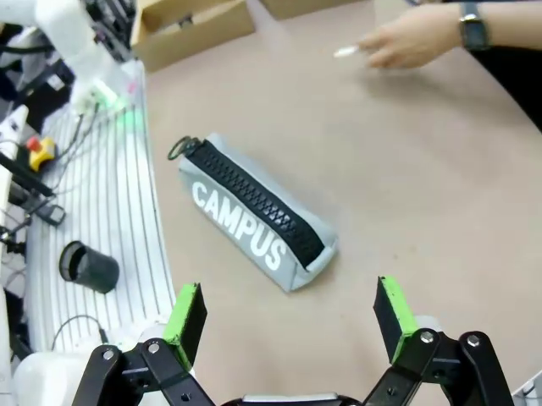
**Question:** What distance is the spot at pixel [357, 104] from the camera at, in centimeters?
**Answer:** 43.4 cm.

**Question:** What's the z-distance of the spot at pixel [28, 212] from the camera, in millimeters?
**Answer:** 569 mm or so.

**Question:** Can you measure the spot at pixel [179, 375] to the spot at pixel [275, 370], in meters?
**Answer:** Close to 0.255 m.

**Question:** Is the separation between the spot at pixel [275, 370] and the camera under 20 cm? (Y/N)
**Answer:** N

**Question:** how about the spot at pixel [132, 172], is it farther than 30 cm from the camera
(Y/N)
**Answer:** Y

